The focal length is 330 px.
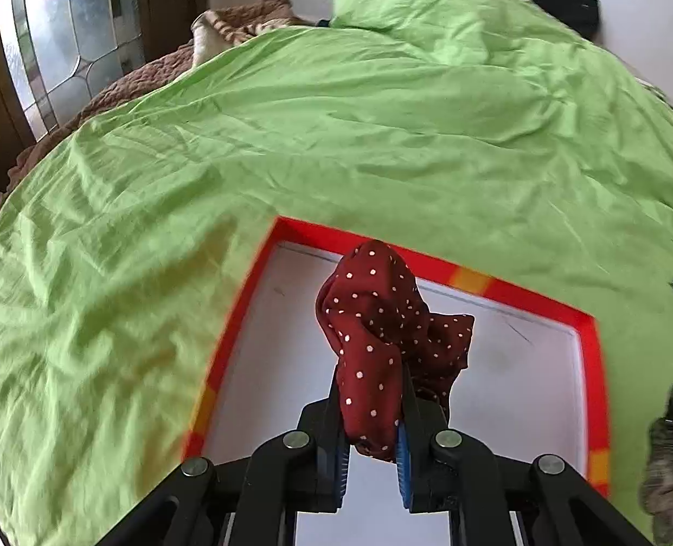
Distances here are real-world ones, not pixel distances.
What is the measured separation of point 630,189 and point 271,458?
563 millimetres

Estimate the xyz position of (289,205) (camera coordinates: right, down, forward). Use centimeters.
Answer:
(-3.6, -5.1, 24.7)

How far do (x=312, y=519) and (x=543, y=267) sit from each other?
27.8 cm

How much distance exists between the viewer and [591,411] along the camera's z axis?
7.20 inches

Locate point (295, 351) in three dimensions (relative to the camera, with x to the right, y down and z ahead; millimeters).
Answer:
(-25, 47, 196)

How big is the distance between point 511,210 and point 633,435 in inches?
10.04

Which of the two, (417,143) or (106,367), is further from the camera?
(417,143)

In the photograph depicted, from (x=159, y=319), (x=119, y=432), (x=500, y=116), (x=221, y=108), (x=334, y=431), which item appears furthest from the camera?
(x=500, y=116)

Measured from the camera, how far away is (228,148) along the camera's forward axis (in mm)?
279

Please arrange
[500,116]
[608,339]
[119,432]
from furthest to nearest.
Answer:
[500,116], [608,339], [119,432]

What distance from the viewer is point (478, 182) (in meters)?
0.31

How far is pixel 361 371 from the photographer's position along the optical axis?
90 millimetres

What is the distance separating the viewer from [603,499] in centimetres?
4.2

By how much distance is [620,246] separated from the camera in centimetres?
29.8

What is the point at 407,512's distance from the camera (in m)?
0.15

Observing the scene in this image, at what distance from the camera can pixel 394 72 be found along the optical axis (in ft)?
1.11

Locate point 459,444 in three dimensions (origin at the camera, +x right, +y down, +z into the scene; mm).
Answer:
(30, 43, 71)

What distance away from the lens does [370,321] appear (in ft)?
0.34

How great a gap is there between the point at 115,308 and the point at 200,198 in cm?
10.3

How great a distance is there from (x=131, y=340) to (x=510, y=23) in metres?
0.58

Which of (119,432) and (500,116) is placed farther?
(500,116)

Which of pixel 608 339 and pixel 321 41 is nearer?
pixel 608 339

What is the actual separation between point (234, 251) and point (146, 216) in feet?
0.25
